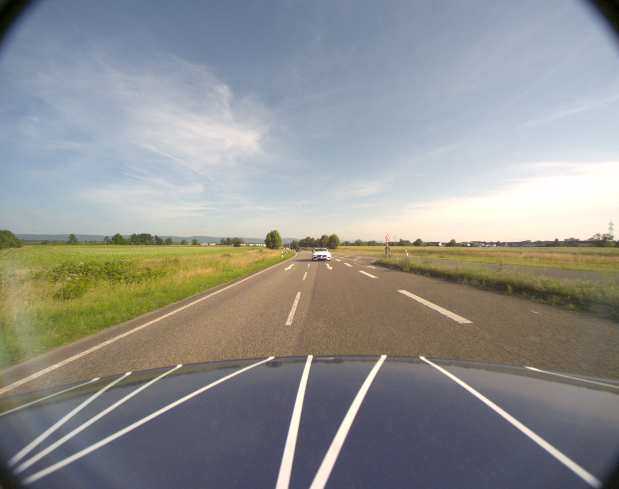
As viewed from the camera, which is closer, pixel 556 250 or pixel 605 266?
pixel 605 266

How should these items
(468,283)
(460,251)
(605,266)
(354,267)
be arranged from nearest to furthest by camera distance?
(468,283) < (354,267) < (605,266) < (460,251)

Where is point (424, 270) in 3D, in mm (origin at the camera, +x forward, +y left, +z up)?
(11143, -5842, -1215)

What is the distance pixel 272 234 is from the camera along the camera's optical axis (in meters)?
72.6

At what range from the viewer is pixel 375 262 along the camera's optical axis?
817 inches

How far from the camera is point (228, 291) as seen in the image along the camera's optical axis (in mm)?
8539

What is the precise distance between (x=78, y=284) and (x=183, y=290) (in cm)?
498

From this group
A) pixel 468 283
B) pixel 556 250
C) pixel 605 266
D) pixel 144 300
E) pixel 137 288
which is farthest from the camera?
pixel 556 250

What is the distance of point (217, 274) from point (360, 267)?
390 inches

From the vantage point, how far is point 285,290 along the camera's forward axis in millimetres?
8345

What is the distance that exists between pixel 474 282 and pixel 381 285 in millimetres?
3236

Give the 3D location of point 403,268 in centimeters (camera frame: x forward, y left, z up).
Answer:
(1229, -523, -124)

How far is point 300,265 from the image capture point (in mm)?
19064

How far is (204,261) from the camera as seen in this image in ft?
66.3

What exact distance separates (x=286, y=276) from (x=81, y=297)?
805 centimetres

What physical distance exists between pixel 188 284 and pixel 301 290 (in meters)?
5.81

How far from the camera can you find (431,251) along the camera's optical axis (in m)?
43.1

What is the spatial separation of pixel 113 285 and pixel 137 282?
97 centimetres

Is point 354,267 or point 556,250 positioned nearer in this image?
point 354,267

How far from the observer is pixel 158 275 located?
461 inches

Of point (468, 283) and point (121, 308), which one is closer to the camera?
point (121, 308)

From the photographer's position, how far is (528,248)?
38.1 m

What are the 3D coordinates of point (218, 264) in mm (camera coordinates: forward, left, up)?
(17808, 7581, -1469)
